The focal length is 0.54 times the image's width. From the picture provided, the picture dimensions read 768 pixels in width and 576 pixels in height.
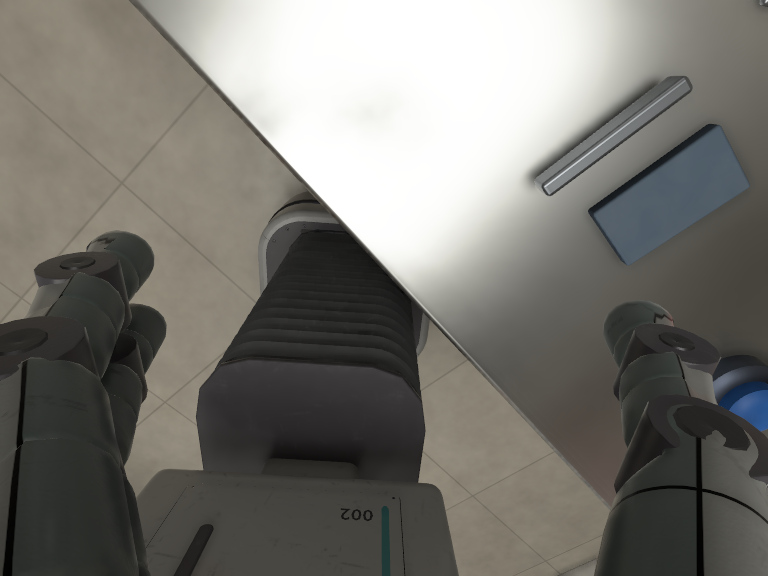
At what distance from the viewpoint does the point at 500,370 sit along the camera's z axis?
1.610 feet

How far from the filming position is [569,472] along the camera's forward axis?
1.802m

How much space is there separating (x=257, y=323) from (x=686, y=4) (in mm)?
607

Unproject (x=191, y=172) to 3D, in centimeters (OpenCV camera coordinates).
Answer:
(-57.4, -34.4, 127.4)

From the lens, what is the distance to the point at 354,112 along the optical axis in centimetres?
37.2

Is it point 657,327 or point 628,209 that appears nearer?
point 657,327

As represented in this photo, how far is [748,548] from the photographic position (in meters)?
0.055

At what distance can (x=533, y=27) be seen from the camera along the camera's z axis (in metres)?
0.343

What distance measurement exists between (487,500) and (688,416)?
6.770 feet

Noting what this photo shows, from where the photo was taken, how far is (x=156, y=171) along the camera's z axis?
1.273 m

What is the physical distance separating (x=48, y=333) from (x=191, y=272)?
1.468 m

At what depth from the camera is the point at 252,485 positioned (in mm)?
489

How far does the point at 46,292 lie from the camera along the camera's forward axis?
0.287 ft

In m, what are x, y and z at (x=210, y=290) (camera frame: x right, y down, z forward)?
(-0.587, 0.008, 1.445)

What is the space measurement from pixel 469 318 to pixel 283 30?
31.9cm

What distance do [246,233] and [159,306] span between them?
43.0 centimetres

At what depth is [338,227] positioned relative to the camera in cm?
107.8

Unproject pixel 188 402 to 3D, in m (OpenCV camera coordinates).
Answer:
(-0.759, 0.445, 1.659)

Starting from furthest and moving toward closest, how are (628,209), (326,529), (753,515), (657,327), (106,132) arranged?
(106,132) > (326,529) > (628,209) > (657,327) > (753,515)

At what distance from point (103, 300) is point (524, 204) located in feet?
1.247

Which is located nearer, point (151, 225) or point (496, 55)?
point (496, 55)

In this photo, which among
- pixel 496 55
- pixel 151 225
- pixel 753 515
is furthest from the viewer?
pixel 151 225
